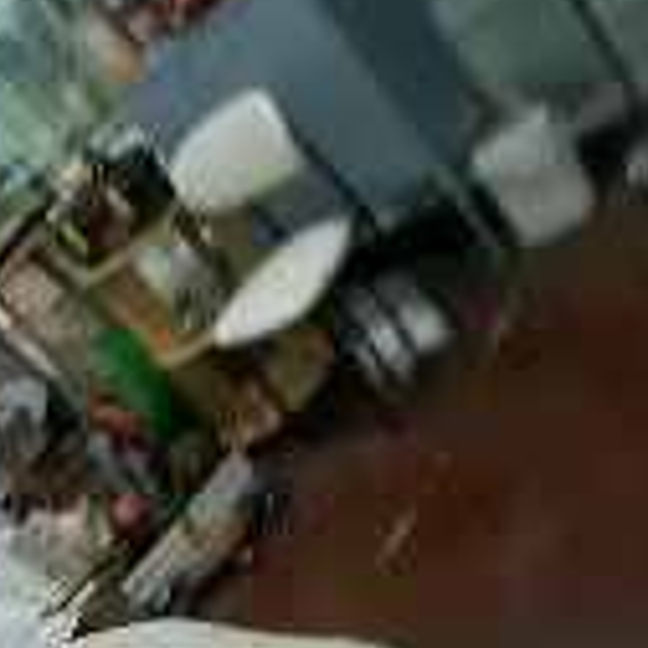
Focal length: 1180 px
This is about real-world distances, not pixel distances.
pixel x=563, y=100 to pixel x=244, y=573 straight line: 4.7 feet
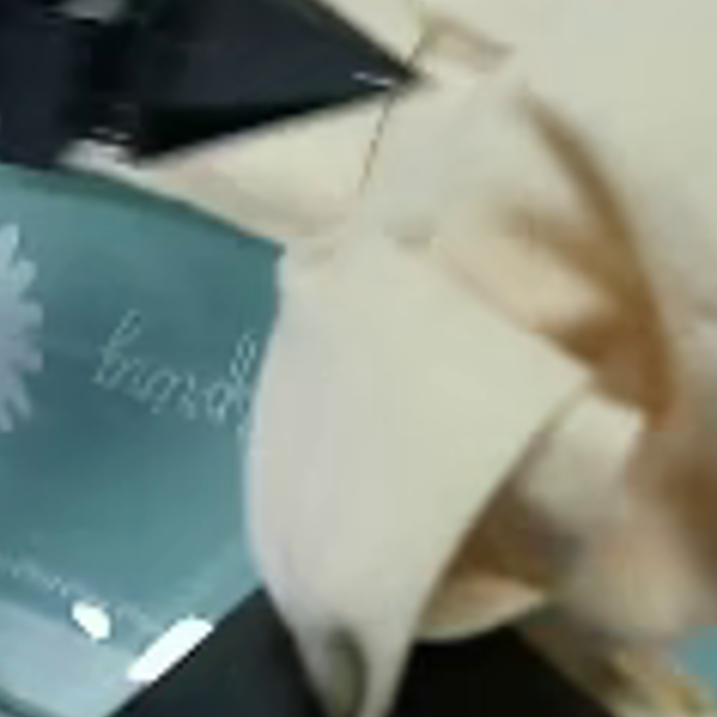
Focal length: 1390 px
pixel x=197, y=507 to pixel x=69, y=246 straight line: 0.4 feet
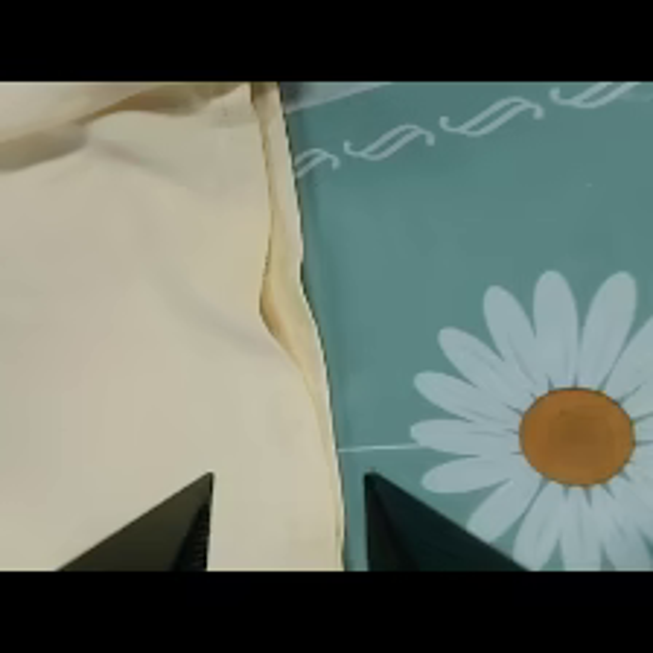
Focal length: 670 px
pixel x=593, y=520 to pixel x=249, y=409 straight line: 0.5 feet
